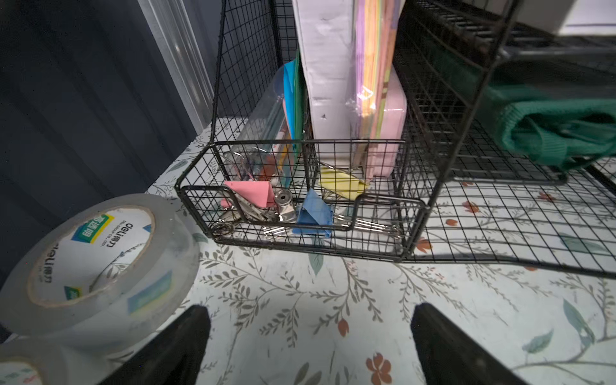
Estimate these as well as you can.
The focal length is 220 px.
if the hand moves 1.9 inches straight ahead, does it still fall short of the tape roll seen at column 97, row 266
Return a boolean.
True
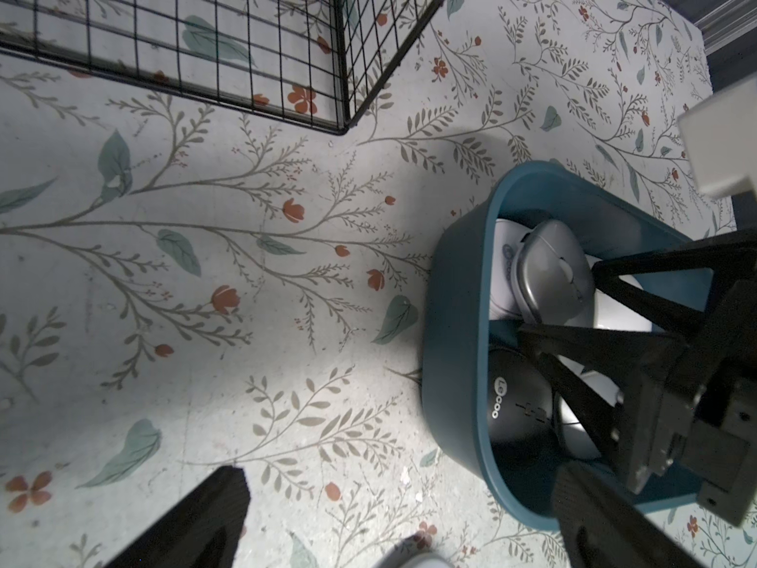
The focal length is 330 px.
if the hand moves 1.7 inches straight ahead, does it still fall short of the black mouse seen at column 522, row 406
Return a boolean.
True
